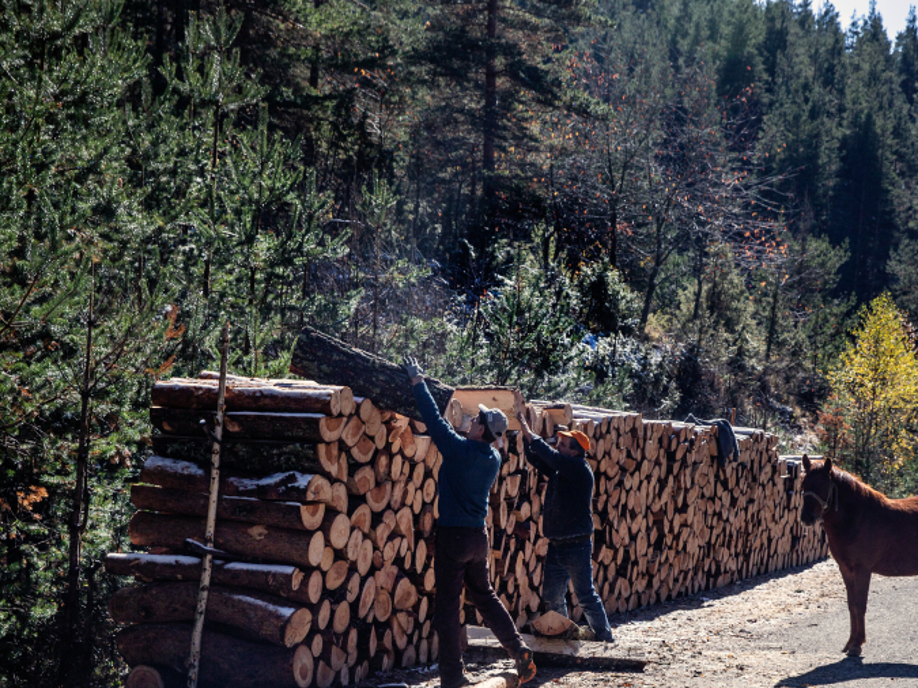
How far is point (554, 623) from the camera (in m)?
7.64
